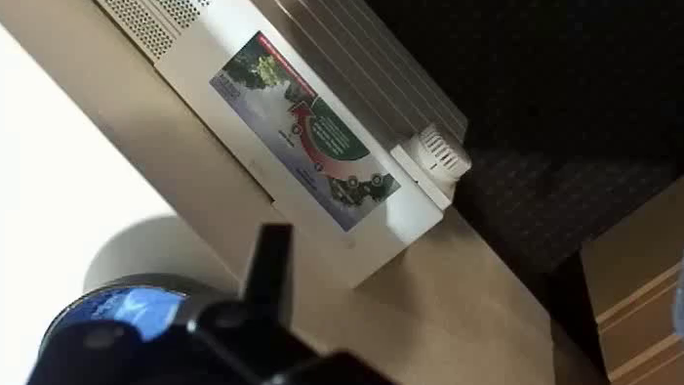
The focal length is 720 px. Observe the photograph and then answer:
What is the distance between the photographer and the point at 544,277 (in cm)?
133.7

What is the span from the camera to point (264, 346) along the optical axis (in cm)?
10.9

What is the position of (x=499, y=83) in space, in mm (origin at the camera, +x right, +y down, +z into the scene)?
(277, -192, 1251)

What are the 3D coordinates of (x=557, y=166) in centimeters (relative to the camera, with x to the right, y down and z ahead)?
(38.6, -4.6, 126.9)

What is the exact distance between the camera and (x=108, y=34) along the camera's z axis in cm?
70.1

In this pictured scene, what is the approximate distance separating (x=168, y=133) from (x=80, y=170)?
0.120 m

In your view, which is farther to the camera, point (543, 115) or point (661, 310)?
point (543, 115)

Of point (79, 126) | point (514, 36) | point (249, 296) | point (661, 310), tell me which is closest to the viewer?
point (249, 296)

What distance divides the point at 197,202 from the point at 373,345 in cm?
23.2

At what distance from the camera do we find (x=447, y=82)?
4.174 ft

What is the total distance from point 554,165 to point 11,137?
95.3 cm

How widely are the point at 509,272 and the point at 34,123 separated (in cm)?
94.6

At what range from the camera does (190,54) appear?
72.4cm

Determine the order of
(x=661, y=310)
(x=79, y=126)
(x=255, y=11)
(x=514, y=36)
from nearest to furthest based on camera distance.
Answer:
(x=79, y=126) < (x=255, y=11) < (x=661, y=310) < (x=514, y=36)

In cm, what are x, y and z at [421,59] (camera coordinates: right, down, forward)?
(14.2, -24.0, 127.7)

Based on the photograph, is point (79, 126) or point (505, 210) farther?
point (505, 210)

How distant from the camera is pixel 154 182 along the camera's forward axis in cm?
59.0

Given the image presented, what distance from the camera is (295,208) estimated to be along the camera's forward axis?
29.47 inches

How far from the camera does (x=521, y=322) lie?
3.742 ft

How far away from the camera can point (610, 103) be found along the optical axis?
3.980ft

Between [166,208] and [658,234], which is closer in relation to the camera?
[166,208]

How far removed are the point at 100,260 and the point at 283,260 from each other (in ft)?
1.579

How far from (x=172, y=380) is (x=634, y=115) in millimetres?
1229
